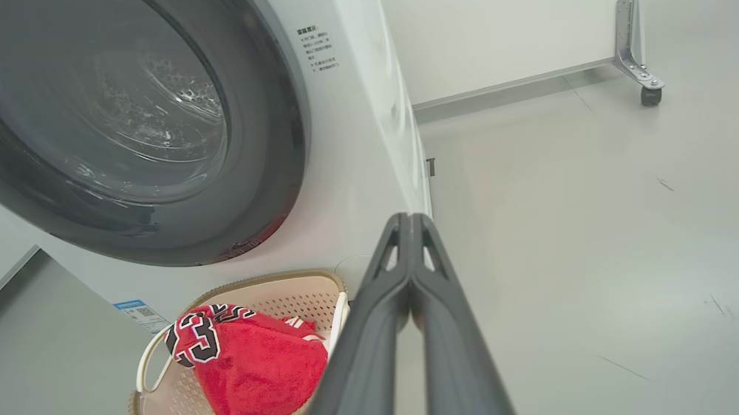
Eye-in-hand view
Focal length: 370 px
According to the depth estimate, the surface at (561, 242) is 0.597m from the camera.
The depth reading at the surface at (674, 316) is 0.448m.
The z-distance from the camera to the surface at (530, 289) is 0.552m.
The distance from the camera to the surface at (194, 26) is 0.326m.
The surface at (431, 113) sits 1.099m from the camera.
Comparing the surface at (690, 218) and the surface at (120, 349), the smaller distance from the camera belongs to the surface at (690, 218).
